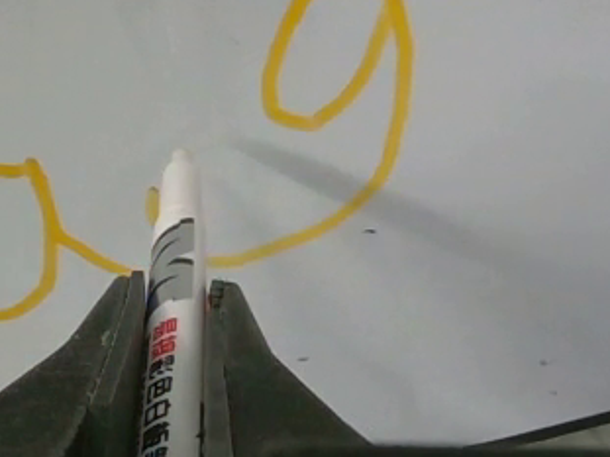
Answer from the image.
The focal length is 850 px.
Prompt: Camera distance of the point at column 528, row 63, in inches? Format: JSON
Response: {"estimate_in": 8.0}

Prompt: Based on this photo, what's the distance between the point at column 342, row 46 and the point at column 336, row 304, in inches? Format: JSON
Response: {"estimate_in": 3.2}

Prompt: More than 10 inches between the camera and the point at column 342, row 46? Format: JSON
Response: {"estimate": false}

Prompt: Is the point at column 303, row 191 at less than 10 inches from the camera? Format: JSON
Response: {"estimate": true}

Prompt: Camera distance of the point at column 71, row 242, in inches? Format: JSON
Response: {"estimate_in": 8.7}

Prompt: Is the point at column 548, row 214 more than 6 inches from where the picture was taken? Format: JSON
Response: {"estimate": true}

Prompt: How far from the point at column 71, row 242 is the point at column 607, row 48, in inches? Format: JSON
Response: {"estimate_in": 5.5}

